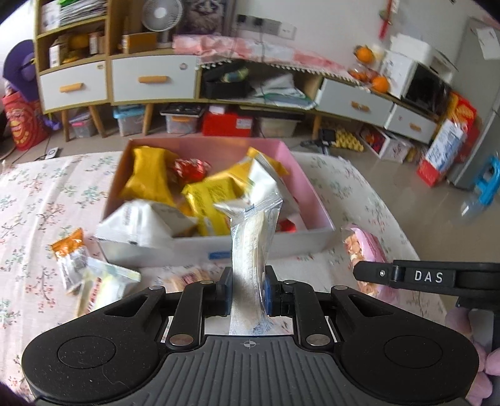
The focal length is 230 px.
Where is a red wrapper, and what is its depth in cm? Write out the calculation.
Position in the image: (190, 168)
Opposite edges: (174, 170), (208, 171)
Span in pixels = sqrt((208 - 174)^2 + (171 - 170)^2) = 34 px
Physical span: about 4.7 cm
Depth = focal length * physical span / span in pixels = 230 * 4.7 / 34 = 31.8 cm
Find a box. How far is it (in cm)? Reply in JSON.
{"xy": [308, 184], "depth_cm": 31.3}
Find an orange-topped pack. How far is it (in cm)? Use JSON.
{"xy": [70, 255], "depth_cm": 20.5}
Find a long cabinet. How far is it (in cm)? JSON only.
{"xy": [153, 78], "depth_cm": 78.0}
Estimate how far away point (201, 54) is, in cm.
75.8
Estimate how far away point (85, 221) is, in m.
0.256
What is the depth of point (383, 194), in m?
1.036
